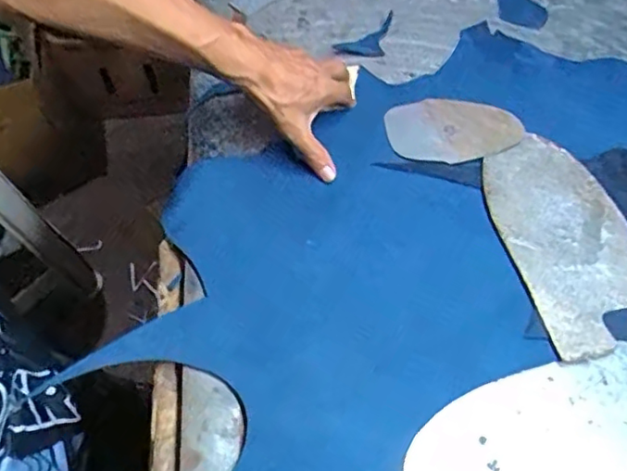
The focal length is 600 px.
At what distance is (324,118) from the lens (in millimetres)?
646

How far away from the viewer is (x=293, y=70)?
1.805ft

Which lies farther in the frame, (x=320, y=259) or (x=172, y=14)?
(x=320, y=259)

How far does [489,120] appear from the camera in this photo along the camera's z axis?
0.648m

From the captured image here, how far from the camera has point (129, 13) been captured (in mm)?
456

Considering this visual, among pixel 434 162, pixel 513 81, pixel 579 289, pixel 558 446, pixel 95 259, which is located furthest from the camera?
pixel 95 259

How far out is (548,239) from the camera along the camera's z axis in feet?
1.867

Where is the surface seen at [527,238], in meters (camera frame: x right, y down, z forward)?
(0.207, 0.003, 0.566)

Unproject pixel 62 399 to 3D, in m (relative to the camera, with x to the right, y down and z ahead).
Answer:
(-0.226, 0.149, 0.556)

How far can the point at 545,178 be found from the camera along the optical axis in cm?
60.8

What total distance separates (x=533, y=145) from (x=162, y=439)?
46.5cm

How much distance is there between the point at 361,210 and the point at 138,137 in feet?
4.565

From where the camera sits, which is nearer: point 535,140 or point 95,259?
point 535,140

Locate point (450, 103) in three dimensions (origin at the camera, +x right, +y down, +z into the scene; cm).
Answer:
(15.2, -14.5, 65.9)

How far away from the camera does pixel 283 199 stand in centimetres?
58.3

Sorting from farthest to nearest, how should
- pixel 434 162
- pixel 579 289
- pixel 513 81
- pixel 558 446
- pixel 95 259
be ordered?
pixel 95 259, pixel 513 81, pixel 434 162, pixel 579 289, pixel 558 446

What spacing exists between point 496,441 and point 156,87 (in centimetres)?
157.7

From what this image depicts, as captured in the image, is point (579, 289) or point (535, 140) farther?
point (535, 140)

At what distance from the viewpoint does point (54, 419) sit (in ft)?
1.806

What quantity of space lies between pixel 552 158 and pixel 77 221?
4.341ft

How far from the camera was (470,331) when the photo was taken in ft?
1.677

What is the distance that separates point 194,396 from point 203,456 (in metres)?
0.047

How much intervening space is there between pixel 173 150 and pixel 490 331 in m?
1.468
